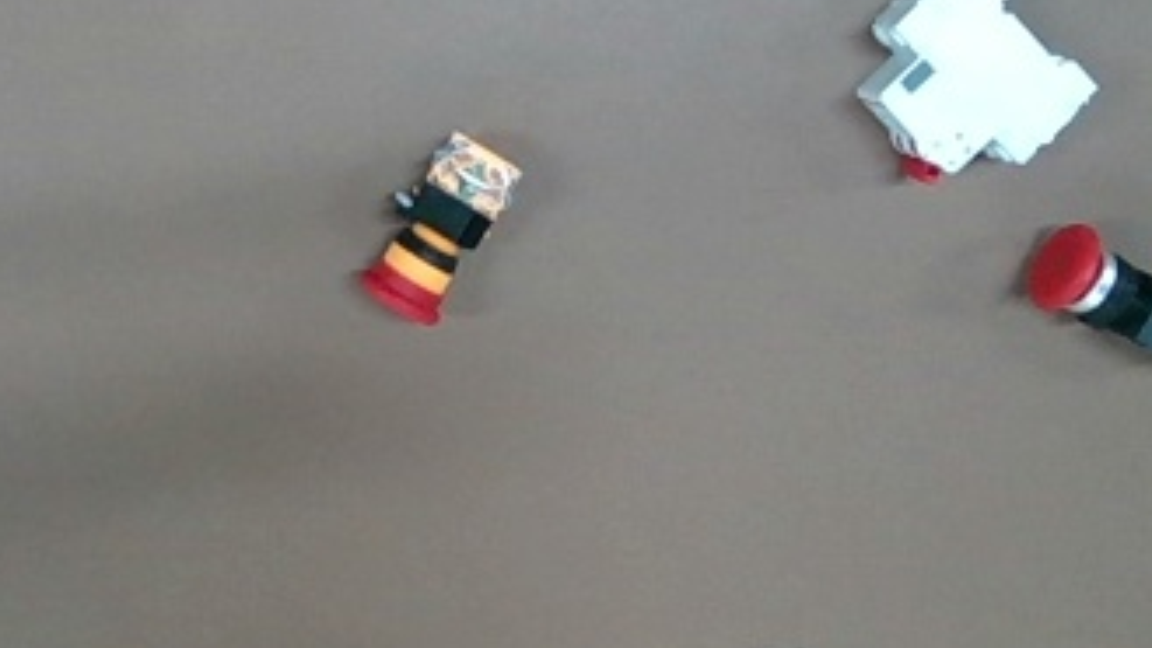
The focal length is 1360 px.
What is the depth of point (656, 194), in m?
0.579
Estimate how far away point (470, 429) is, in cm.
59.3
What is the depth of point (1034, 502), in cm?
59.1
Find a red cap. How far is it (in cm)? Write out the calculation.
Position in the image: (1069, 260)
Endpoints: (1033, 298), (1098, 234)
Apparent size = sqrt((1098 - 1033)^2 + (298 - 234)^2) = 91 px
Actual size ≈ 3.6 cm
Depth = focal length * actual size / apparent size = 1360 * 3.6 / 91 = 53.8 cm
